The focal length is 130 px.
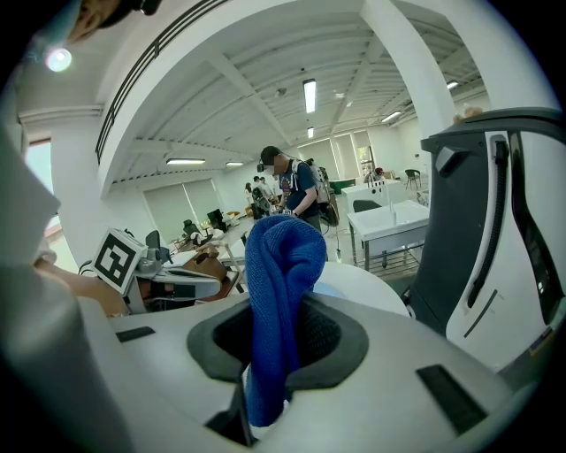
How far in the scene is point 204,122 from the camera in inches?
73.25

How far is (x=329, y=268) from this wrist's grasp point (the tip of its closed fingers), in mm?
378

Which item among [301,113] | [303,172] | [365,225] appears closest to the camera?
[365,225]

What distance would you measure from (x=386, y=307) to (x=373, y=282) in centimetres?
8.3

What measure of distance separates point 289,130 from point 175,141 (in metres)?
3.412

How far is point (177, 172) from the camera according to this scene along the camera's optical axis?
393.4 cm

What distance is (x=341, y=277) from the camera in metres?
0.374

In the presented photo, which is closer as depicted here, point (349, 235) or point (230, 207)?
point (349, 235)

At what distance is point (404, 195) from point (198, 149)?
5426 millimetres

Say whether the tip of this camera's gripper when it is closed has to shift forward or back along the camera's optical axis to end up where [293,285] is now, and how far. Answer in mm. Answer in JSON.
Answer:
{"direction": "back", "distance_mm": 19}

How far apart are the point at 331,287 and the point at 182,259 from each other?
77.62 inches

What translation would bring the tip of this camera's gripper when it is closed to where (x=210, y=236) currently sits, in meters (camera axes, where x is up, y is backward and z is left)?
(-0.357, -3.860, 2.233)

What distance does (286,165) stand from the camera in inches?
44.53

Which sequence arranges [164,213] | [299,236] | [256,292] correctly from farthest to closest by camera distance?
[164,213]
[299,236]
[256,292]

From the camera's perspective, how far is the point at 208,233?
421.9 cm

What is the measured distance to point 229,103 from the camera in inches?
68.66

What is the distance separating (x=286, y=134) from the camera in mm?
3991

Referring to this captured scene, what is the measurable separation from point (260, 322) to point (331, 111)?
4711 mm

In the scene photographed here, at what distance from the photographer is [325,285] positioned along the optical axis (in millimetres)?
333

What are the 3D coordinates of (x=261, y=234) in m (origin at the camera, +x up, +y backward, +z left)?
(-0.007, -0.096, 0.014)

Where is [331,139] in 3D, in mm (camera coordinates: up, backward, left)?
(3238, -4439, -1917)

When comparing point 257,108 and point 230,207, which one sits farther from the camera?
point 230,207

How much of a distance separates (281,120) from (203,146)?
2203mm

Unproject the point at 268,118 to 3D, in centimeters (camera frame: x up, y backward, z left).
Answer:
(232.4, -247.7, 27.9)

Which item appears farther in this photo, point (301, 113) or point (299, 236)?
point (301, 113)

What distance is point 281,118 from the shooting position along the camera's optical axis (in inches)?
116.34

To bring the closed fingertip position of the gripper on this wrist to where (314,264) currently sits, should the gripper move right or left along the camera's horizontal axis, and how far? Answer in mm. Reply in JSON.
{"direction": "right", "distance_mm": 32}
